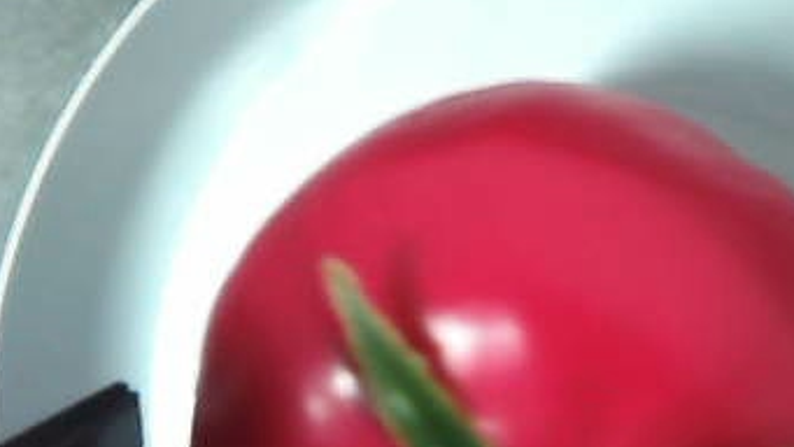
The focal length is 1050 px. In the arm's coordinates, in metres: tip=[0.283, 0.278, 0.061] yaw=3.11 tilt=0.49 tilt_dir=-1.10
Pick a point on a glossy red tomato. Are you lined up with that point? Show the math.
Glossy red tomato: pixel (578, 373)
Where the gripper would land: (534, 414)
Gap right in the picture ≈ 0.013 m
Gap up in the picture ≈ 0.011 m
Picture right, in the arm's axes = (cos(yaw), sin(yaw)) = (cos(3.11), sin(3.11)) = (-1.000, 0.032)
Picture up, in the arm's axes = (-sin(yaw), cos(yaw)) = (-0.032, -1.000)
Move = gap right * picture right + gap up * picture up = 0.013 * (-1.000, 0.032) + 0.011 * (-0.032, -1.000) = (-0.013, -0.011) m
Goal = tip + move = (0.283, 0.278) + (-0.013, -0.011) = (0.270, 0.267) m
Distance to move = sqrt((-0.013)^2 + (-0.011)^2) = 0.017 m
Lined up (within 0.02 m)? 0.017 < 0.02, so yes
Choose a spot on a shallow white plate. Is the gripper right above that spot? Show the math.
Shallow white plate: pixel (343, 1)
Where the gripper would land: (534, 414)
Gap right in the picture ≈ -0.034 m
Gap up in the picture ≈ 0.055 m
Picture right, in the arm's axes = (cos(yaw), sin(yaw)) = (cos(3.11), sin(3.11)) = (-1.000, 0.032)
Picture up, in the arm's axes = (-sin(yaw), cos(yaw)) = (-0.032, -1.000)
Move = gap right * picture right + gap up * picture up = -0.034 * (-1.000, 0.032) + 0.055 * (-0.032, -1.000) = (0.032, -0.056) m
Goal = tip + move = (0.283, 0.278) + (0.032, -0.056) = (0.315, 0.222) m
Distance to move = sqrt(0.032^2 + (-0.056)^2) = 0.064 m
Lined up (within 0.02 m)? 0.064 >= 0.02, so no
